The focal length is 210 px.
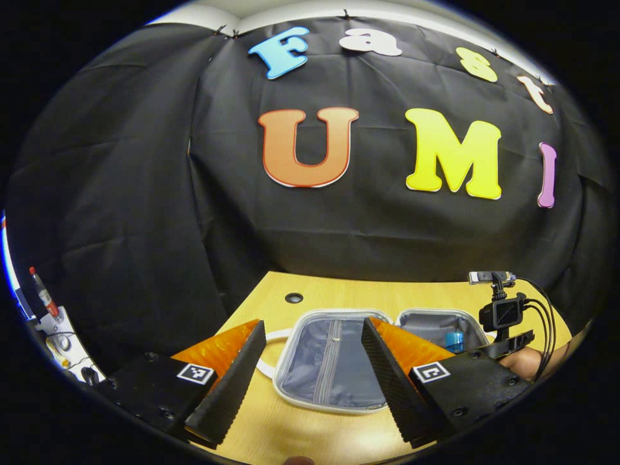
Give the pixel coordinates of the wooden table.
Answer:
[307, 433]

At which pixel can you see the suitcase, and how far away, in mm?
[329,368], 276 mm

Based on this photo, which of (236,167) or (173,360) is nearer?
(173,360)

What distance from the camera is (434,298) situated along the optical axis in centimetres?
50.8

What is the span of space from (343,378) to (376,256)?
16.61 inches

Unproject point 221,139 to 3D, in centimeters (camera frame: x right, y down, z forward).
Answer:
(-28.9, -33.9, 55.4)

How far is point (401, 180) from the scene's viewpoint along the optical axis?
0.510 m

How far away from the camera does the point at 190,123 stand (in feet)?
1.710

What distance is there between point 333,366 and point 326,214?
447 mm

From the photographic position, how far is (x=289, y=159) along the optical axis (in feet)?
1.855

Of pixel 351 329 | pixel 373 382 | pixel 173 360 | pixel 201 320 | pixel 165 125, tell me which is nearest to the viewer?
pixel 173 360

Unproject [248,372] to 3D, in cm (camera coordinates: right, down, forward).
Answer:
(-3.6, 9.2, 8.8)

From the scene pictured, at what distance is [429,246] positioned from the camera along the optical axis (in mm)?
547

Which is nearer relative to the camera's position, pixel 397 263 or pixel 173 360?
pixel 173 360

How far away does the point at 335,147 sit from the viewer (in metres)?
0.526

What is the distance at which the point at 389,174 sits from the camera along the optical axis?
514 millimetres

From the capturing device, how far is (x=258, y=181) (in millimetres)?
604

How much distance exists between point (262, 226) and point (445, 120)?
2.259 feet

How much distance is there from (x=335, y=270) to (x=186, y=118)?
2.569ft
